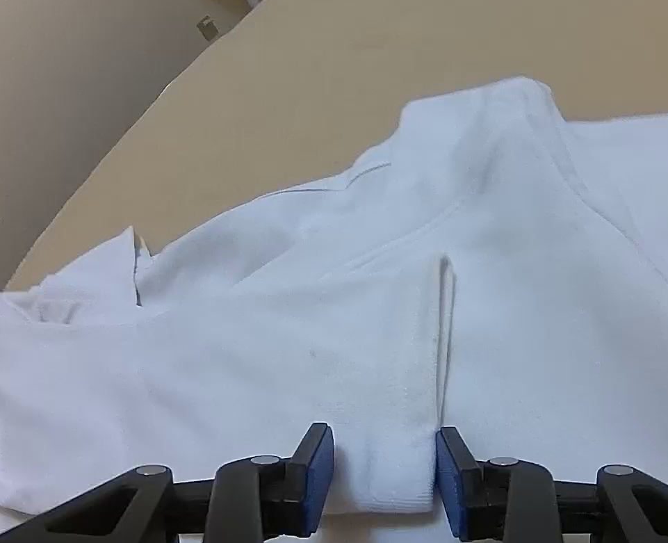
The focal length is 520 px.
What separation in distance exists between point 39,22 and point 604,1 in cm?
153.2

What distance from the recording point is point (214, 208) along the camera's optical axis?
395 millimetres

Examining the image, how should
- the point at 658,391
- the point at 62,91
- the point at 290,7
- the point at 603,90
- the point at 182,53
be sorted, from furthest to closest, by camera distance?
the point at 182,53
the point at 62,91
the point at 290,7
the point at 603,90
the point at 658,391

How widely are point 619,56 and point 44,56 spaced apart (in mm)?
1542

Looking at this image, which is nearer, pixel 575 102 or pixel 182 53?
pixel 575 102

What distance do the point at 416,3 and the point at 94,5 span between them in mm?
1370

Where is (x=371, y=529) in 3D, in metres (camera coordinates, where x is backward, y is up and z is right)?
(-0.141, -0.077, 0.010)

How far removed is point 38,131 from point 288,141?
4.103 ft

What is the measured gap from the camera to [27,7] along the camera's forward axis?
120.0cm

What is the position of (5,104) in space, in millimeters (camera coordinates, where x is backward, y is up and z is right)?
(-1194, 486, -940)

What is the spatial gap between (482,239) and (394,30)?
0.38 meters

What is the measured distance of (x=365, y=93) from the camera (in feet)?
1.32

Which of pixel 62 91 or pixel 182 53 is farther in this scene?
pixel 182 53

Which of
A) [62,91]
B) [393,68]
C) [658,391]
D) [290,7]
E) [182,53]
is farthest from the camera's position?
[182,53]

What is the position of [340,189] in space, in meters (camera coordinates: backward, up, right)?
(-0.255, 0.041, 0.003)

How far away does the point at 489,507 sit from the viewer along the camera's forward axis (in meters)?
0.09

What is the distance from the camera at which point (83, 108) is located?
4.620ft

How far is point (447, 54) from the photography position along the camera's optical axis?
0.39 meters

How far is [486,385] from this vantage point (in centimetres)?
15.0

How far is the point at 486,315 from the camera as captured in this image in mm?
166

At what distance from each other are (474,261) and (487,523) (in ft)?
0.36

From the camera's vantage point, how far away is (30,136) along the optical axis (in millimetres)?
1269

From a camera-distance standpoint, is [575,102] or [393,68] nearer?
[575,102]
